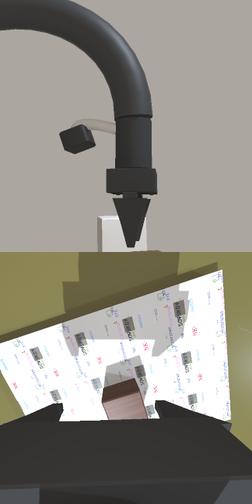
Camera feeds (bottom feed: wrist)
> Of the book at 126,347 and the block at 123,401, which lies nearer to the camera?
The block.
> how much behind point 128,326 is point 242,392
Around 52 millimeters.
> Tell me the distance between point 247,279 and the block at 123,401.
Around 172 millimeters.
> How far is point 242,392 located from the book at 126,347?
Around 158 millimeters.
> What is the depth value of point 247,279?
Around 162 millimeters.
